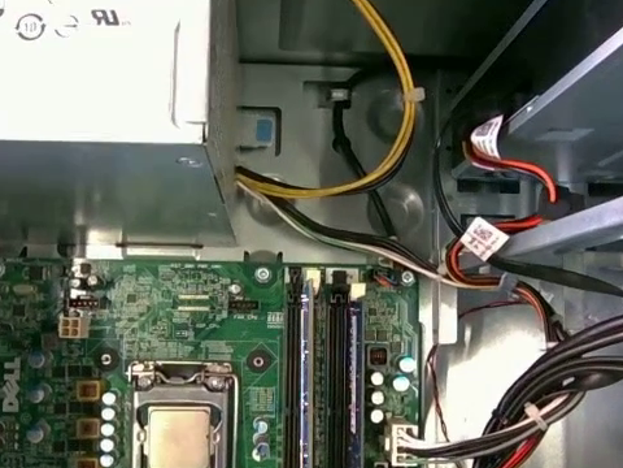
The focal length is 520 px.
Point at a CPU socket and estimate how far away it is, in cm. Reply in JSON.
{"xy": [183, 401], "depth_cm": 24.9}
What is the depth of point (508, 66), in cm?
20.7
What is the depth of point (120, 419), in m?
0.252
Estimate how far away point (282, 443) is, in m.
0.250
